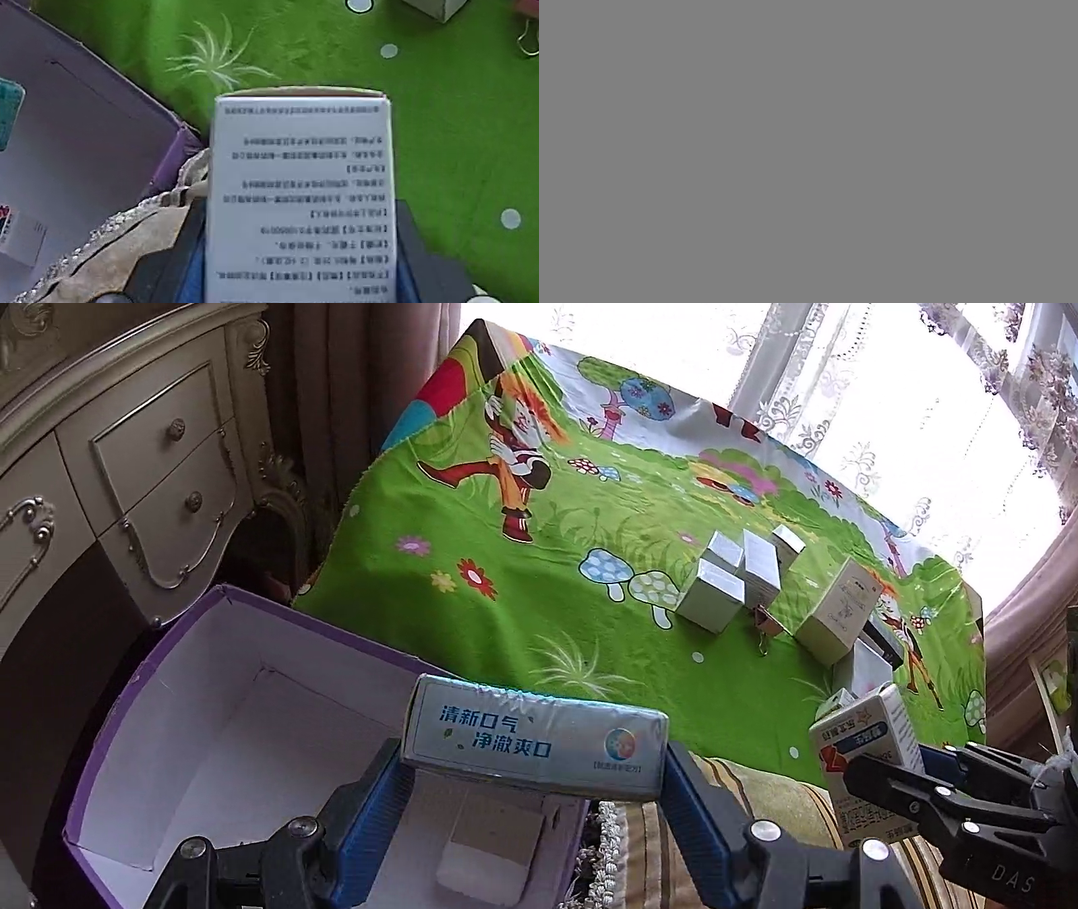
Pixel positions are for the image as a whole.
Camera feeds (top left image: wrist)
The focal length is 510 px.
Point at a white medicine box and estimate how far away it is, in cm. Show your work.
Location: (298, 242)
Edges: (206, 252), (398, 252)
Span in the image = 398 - 206 = 192 px
Actual span ≈ 3.9 cm
Distance from the camera = focal length · actual span / span in the image = 510 · 3.9 / 192 = 10.4 cm
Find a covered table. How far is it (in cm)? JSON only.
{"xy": [294, 27], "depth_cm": 30.1}
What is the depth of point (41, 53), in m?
0.484
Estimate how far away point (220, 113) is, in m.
0.112
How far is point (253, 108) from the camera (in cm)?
11.1
